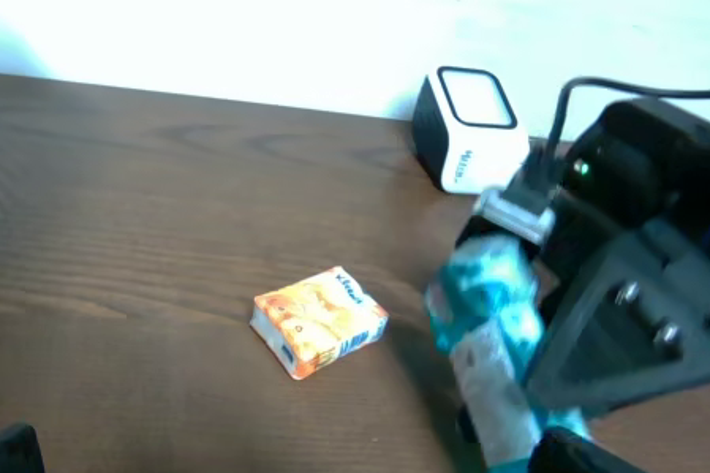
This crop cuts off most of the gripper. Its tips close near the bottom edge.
Operator: The bottle seen at [492, 359] is to the right of the end effector, true?
Robot: Yes.
Operator: Along the approach axis only, how far from the fingertips to the bottle seen at [492, 359]?
Robot: About 13.2 cm, forward only.
